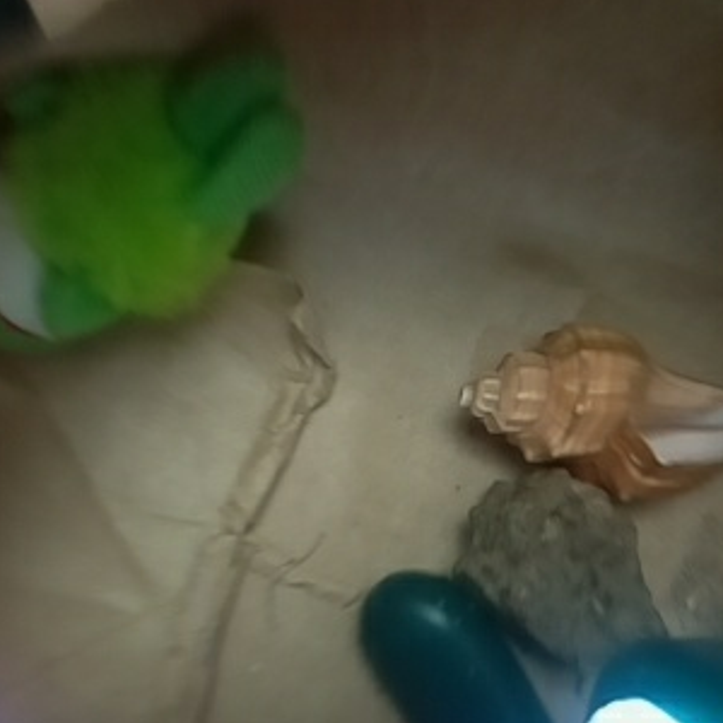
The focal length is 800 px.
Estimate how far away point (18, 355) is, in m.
0.16
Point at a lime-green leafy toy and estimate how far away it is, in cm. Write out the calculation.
Position in the image: (131, 174)
Opposite edges: (77, 68), (138, 316)
Size in pixels = √((138 - 77)² + (316 - 68)²) = 255 px
Real size ≈ 4.1 cm
Distance = focal length · real size / size in pixels = 800 · 4.1 / 255 = 12.9 cm
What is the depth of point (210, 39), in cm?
12.4
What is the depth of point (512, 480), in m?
0.15
